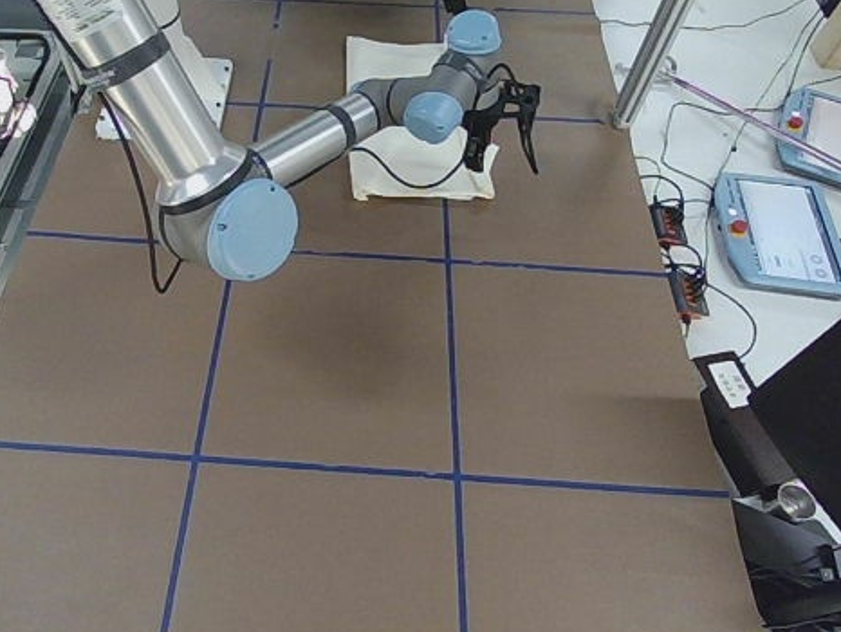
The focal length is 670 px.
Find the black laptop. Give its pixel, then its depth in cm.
(831, 421), 87.8 cm
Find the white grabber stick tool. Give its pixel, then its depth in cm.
(668, 69), 166.6 cm
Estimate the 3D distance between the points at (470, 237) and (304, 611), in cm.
70.7
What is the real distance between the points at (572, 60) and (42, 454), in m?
1.40
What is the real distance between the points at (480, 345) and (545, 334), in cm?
11.9
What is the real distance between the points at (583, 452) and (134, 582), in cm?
68.7
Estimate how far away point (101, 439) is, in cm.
103.4
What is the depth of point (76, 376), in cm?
109.4
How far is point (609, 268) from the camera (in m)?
1.23
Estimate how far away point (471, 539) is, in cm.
95.4
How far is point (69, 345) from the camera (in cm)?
112.9
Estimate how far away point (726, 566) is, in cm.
93.1
